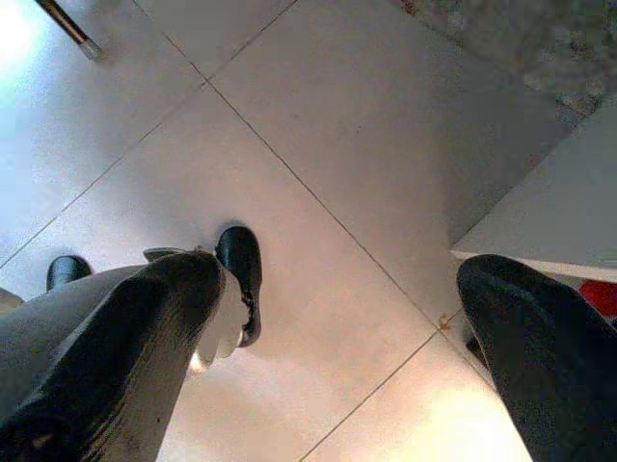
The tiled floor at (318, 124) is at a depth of 63 cm.
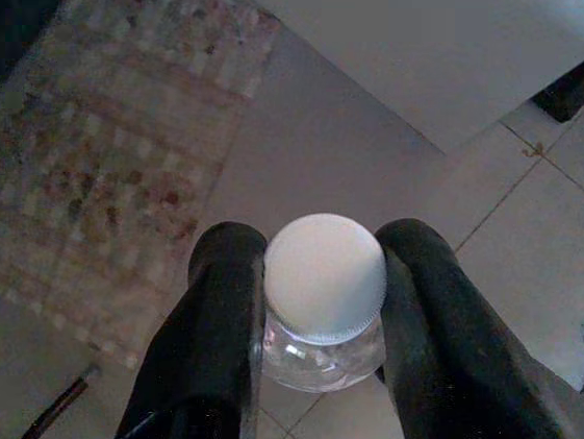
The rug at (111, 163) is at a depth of 72 cm.
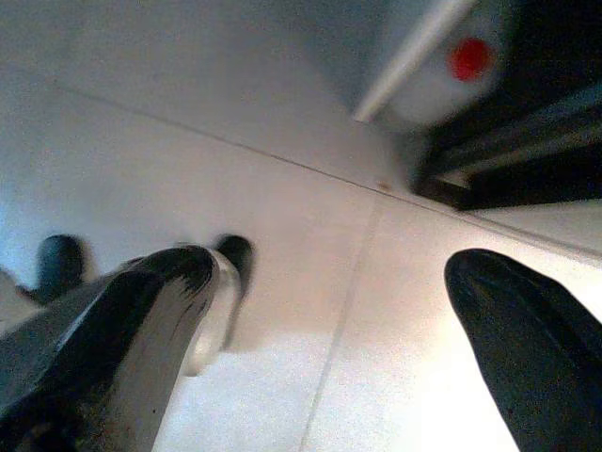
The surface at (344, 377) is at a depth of 61 cm.
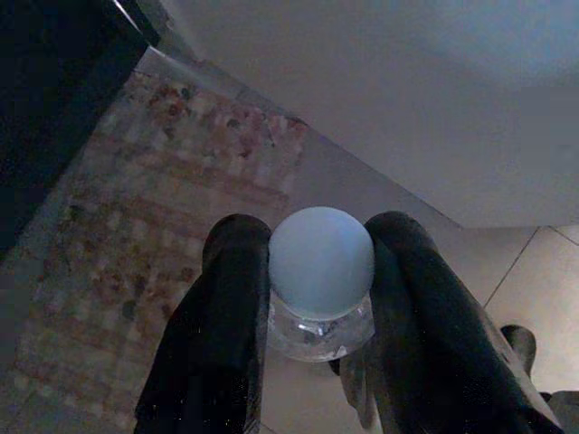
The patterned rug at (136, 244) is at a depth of 67 cm.
